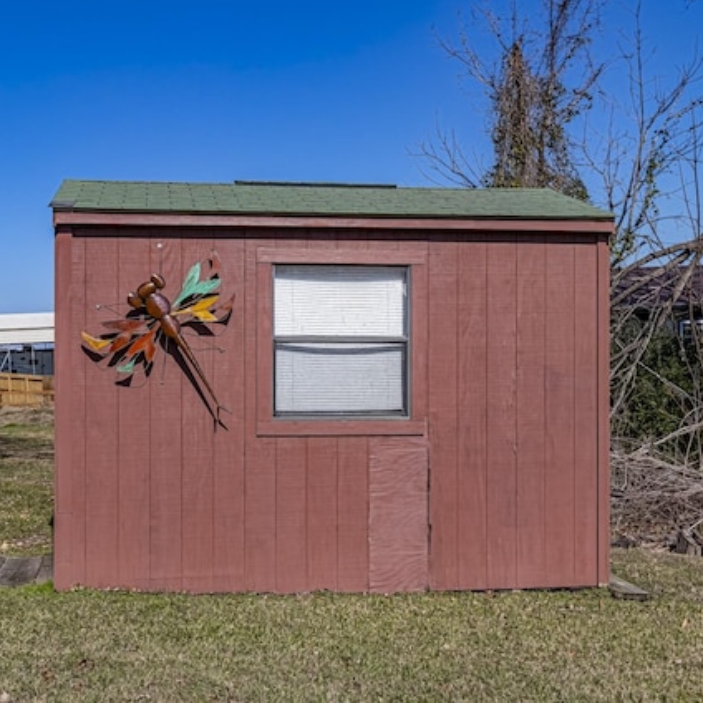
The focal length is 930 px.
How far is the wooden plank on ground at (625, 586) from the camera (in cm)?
521.9
